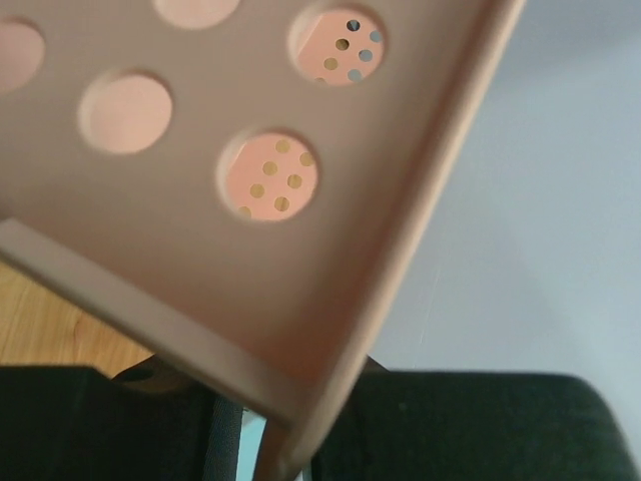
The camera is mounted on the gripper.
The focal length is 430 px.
Compared with point column 573, row 388, point column 613, row 282 is farther from the lens by 598 mm.
